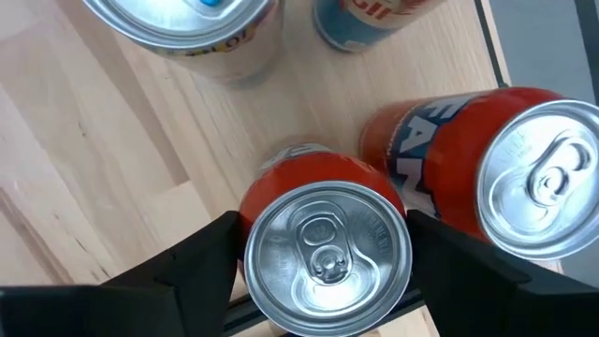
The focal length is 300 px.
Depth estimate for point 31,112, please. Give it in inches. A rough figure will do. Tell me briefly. 9 inches from the camera.
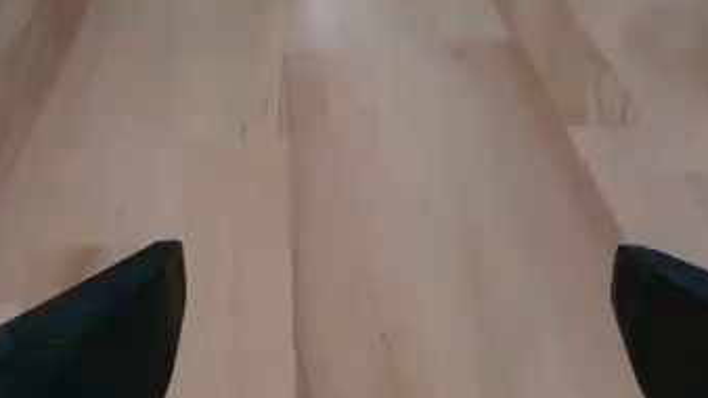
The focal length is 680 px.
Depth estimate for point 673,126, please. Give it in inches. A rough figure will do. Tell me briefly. 14 inches from the camera.
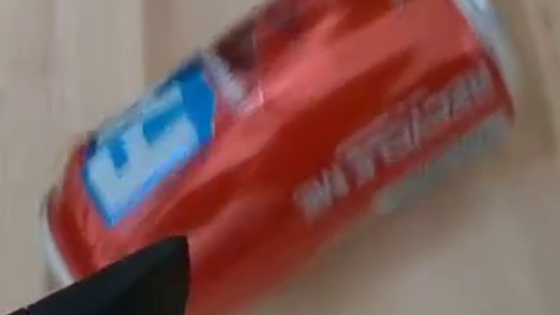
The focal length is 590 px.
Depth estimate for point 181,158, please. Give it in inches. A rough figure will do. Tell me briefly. 6 inches from the camera.
